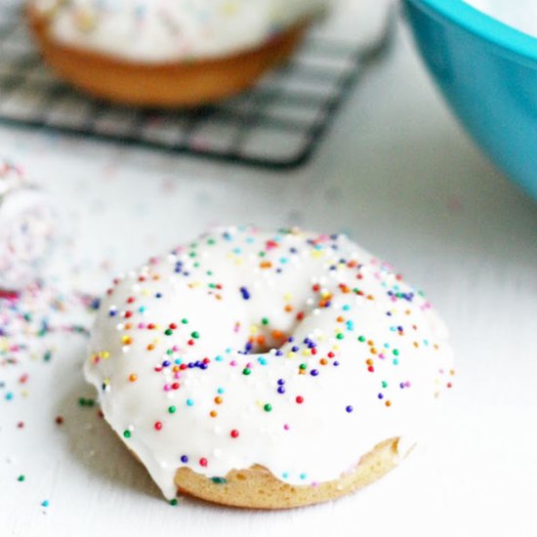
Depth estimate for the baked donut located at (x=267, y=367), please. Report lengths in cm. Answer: 31.0 cm
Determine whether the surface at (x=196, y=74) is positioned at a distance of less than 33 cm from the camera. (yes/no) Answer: no
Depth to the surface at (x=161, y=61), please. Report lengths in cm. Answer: 41.1 cm
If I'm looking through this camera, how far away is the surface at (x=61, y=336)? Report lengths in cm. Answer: 36.1 cm
